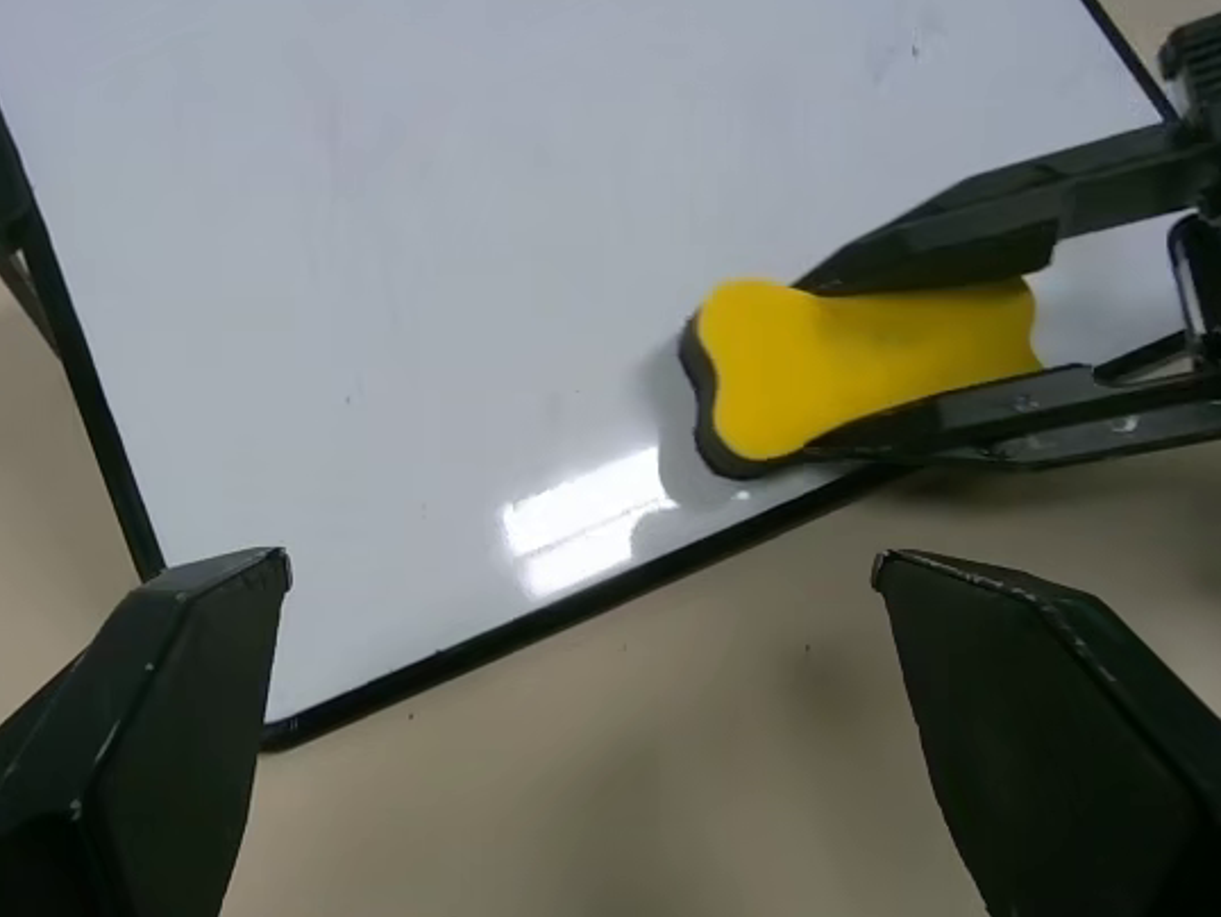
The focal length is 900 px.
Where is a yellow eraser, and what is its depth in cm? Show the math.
Position in the image: (788, 364)
Endpoints: (697, 388), (1031, 323)
Apparent size = √((1031 − 697)² + (388 − 323)²) = 340 px
Physical size ≈ 6.7 cm
Depth = focal length × physical size / apparent size = 900 × 6.7 / 340 = 17.7 cm
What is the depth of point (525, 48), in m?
0.205
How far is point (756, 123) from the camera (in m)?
0.210
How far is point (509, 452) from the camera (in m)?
0.174
